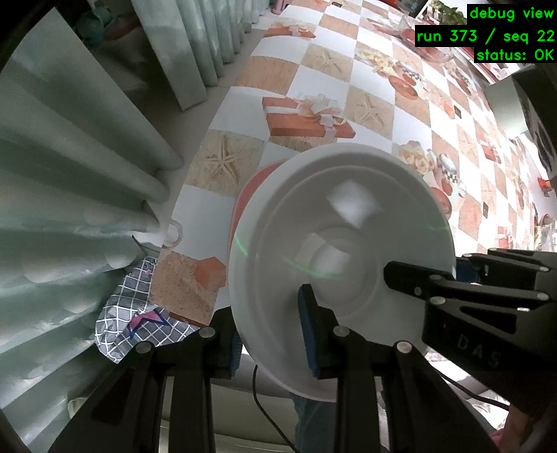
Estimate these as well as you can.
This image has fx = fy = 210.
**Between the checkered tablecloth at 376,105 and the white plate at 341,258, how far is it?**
Roughly 0.203 meters.

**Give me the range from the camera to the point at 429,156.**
Depth: 0.203 meters.

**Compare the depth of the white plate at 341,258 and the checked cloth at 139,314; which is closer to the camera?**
Going with the white plate.

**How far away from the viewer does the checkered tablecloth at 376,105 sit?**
About 0.200 meters.

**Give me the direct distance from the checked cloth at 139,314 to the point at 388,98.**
Around 0.702 meters.

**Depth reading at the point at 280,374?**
The point at 280,374 sits about 0.082 meters away.

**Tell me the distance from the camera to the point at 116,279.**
Roughly 0.538 meters from the viewpoint.

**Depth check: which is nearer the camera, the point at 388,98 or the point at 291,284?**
The point at 291,284 is nearer the lens.

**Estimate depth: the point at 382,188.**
0.108 meters or so.

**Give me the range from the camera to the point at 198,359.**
0.060 meters, roughly.

